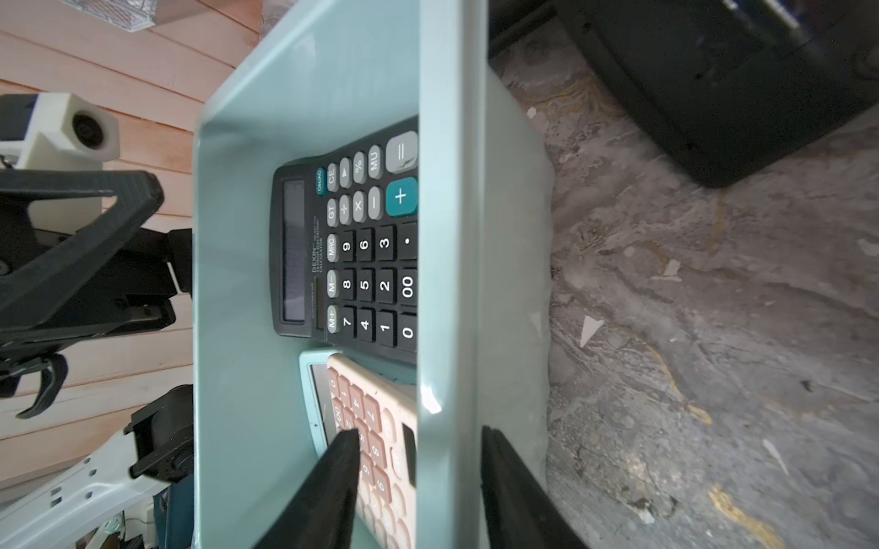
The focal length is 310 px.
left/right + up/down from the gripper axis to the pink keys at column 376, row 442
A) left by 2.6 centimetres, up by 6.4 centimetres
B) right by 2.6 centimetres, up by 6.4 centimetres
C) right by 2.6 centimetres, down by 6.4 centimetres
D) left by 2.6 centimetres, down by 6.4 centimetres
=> D
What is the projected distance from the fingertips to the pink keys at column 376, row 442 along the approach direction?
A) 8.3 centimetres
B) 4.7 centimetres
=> B
